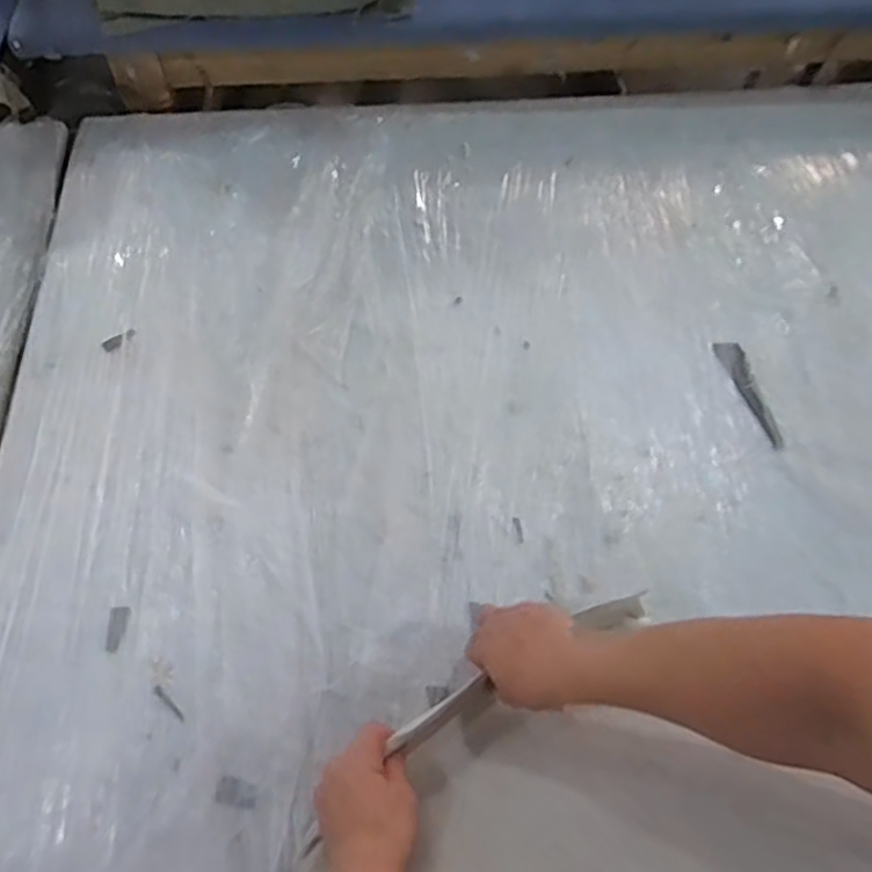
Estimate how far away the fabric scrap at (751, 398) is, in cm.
91.0
